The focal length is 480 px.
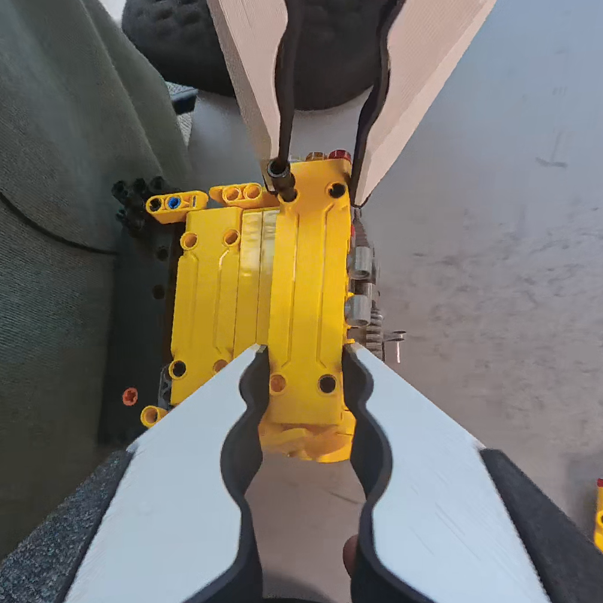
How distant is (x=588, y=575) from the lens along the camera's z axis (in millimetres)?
62

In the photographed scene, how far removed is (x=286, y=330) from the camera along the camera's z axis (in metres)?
0.152

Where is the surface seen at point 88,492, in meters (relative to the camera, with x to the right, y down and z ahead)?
(-0.037, 0.034, 0.080)

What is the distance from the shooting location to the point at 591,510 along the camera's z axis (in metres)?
0.180

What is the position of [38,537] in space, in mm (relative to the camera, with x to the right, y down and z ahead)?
(-41, 37, 70)

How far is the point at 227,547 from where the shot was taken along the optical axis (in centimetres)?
6.8

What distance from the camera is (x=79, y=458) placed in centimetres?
17.3

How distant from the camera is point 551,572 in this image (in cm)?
6.3

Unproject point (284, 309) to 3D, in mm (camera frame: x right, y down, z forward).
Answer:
(-5, 4, 155)

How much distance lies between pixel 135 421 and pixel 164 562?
11.8 centimetres

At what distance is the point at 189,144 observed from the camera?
0.313 metres

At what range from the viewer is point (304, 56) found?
0.927 ft

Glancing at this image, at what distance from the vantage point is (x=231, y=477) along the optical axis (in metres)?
0.087

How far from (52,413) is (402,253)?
0.558 ft
